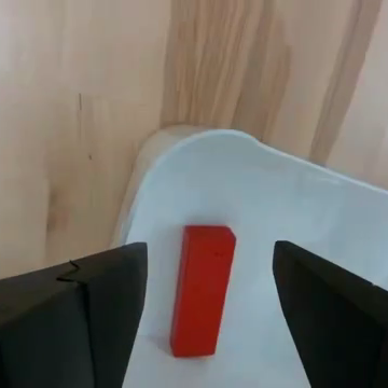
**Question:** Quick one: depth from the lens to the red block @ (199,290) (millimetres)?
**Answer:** 199 mm.

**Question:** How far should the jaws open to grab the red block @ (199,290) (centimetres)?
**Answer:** 2.9 cm.

